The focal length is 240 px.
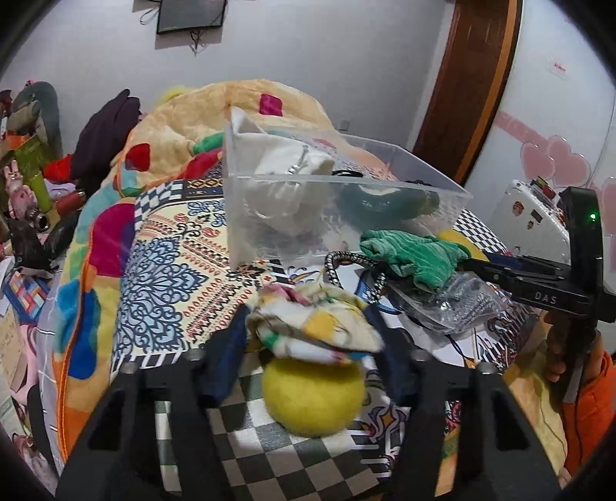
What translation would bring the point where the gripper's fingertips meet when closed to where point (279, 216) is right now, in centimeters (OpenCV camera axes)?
(-1.9, -5.7, 2.8)

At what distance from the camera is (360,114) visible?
68.70 inches

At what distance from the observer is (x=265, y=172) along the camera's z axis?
16.4cm

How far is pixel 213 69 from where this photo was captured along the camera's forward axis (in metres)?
1.07

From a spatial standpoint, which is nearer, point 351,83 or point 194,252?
point 194,252

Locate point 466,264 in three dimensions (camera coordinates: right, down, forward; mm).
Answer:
(147, 15, 185)

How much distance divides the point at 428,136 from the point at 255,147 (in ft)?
7.70

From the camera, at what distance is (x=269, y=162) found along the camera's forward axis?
0.17 meters

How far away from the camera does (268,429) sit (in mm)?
93

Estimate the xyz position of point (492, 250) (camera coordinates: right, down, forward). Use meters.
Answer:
(0.298, 0.002, 0.298)

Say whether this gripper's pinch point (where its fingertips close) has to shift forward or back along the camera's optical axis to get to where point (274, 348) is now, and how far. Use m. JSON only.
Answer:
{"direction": "back", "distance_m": 0.041}

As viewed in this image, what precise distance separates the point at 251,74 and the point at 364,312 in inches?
64.71

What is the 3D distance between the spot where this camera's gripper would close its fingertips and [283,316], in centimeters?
4.1

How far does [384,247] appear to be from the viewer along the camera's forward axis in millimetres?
164

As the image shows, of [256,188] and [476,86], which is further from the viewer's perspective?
[476,86]

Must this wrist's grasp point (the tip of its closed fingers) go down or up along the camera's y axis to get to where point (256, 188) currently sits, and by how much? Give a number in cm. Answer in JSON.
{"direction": "up", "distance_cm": 7.1}

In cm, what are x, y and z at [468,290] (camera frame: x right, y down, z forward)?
(12.3, 3.2, 15.1)

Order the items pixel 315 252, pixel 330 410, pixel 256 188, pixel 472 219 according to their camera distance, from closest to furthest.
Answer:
pixel 330 410
pixel 256 188
pixel 315 252
pixel 472 219

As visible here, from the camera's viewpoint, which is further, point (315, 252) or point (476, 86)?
point (476, 86)

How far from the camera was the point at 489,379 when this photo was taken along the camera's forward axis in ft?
0.17

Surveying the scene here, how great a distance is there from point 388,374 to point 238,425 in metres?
0.08

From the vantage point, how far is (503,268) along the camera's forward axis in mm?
155

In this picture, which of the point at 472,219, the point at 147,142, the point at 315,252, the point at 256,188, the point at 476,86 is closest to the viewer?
the point at 256,188

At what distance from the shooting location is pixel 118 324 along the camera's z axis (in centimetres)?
11.7

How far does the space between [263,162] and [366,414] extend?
184mm

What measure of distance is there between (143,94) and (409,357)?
169.8 cm
